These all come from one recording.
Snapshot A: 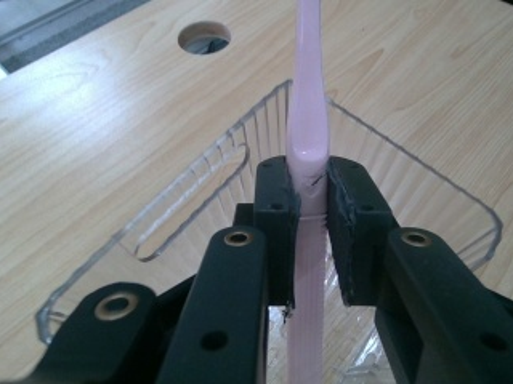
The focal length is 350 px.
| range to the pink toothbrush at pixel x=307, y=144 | 3.8 in |
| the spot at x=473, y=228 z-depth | 4.5 in |
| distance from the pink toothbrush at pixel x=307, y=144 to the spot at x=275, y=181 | 0.6 in |
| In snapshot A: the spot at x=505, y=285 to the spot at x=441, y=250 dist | 6.9 in |
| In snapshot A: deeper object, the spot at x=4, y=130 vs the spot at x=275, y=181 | The spot at x=4, y=130 |
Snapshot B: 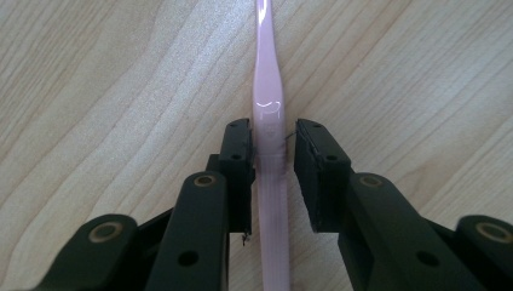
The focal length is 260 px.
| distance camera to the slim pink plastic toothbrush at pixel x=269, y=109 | 3.7 in |
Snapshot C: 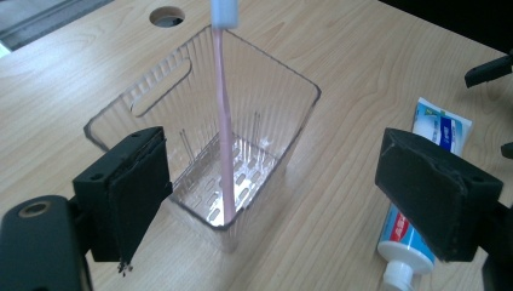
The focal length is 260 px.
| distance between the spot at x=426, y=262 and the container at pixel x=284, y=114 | 5.8 in |
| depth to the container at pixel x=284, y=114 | 8.0 in |
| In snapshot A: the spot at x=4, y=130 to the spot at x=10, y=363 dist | 6.8 in |
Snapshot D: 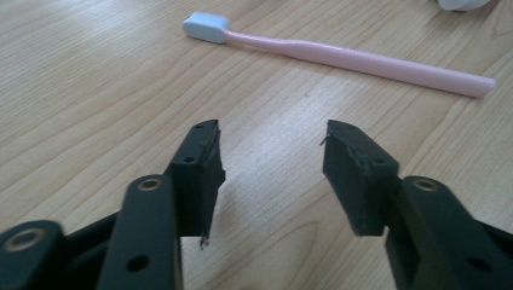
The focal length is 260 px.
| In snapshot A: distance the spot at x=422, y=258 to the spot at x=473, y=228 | 2.4 in |
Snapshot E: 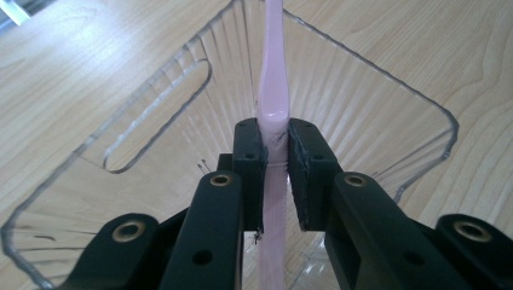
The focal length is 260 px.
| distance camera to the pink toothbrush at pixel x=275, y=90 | 3.9 in |
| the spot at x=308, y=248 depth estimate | 6.6 in |
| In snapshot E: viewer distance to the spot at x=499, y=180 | 7.2 in |
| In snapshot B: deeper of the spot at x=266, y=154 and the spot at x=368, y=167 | The spot at x=368, y=167 |
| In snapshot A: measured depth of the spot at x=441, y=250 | 2.7 in |
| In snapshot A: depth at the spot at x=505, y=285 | 7.7 in |
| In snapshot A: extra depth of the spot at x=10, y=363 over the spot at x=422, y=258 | 5.0 in |
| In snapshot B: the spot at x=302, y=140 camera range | 3.5 in |
